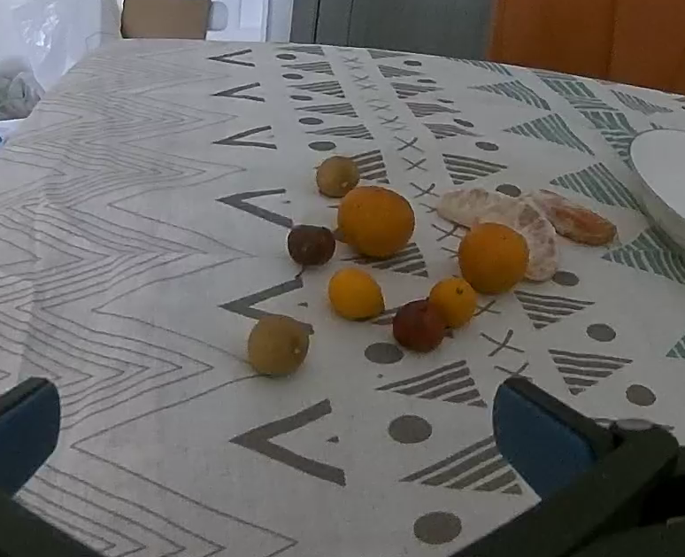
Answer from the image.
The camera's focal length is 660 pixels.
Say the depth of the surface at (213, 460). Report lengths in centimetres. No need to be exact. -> Looks like 25 cm.
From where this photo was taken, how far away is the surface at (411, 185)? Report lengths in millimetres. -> Looks like 441 mm.
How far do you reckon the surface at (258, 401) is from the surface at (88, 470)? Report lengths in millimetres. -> Looks like 78 mm.
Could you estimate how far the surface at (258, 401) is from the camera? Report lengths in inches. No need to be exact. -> Around 11 in.
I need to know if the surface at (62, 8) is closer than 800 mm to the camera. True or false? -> false
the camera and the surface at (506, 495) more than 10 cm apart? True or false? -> true
